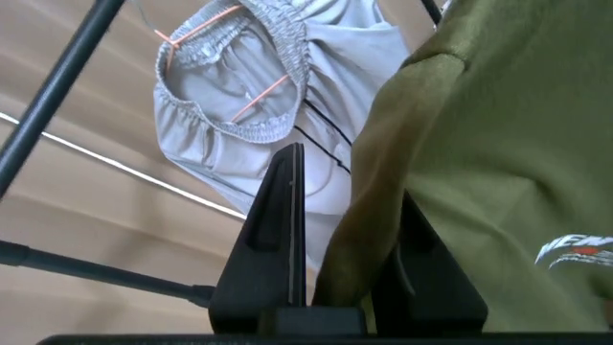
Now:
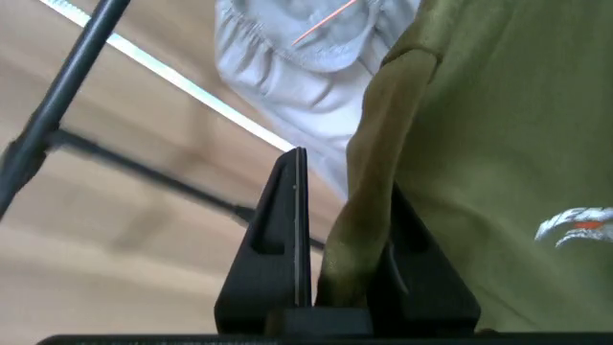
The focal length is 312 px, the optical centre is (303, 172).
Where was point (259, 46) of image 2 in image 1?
[199, 125]
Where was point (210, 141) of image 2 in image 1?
[160, 220]
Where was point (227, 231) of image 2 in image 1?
[188, 312]
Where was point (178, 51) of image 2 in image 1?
[120, 136]
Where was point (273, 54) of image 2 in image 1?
[214, 130]
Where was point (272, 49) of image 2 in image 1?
[213, 126]
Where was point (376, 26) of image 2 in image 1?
[306, 98]
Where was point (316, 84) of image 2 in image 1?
[259, 155]
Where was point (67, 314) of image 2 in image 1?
out of view
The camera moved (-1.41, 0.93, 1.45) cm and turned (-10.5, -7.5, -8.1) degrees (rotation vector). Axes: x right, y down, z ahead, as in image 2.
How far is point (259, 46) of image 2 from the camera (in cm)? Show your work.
Same point in image 1: (199, 125)
Lens distortion: small
Corrected for the turn = (199, 125) rotated by (10.5, 7.5, 8.1) degrees = (251, 55)
Shift in y = 55 - 46 = 9 px, too small to triangulate
Estimated depth: about 47.1 cm
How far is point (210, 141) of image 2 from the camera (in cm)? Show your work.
Same point in image 1: (160, 220)
Lens distortion: small
Corrected for the turn = (160, 220) rotated by (10.5, 7.5, 8.1) degrees = (206, 145)
Shift in x = 206 - 210 = -4 px, too small to triangulate
Estimated depth: about 72.9 cm
